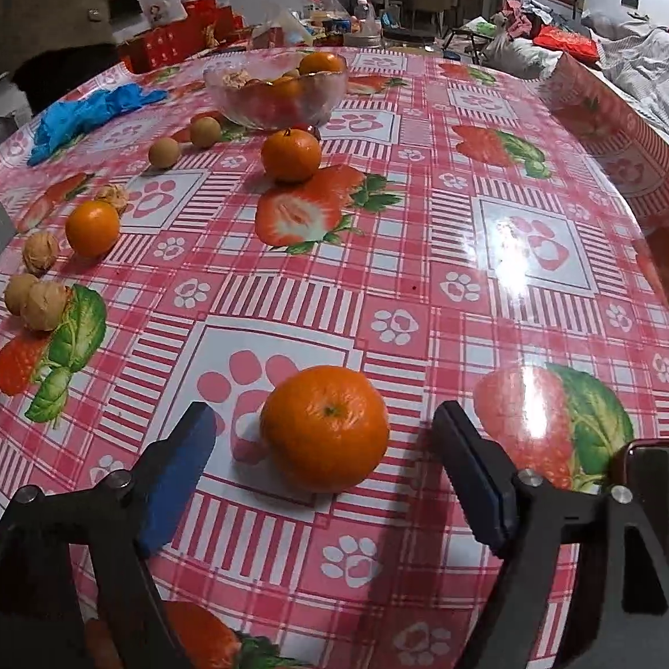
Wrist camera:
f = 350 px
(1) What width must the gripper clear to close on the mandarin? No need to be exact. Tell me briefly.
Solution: Looks like 36 mm.
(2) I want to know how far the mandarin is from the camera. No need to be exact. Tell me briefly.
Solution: The mandarin sits about 90 mm away.
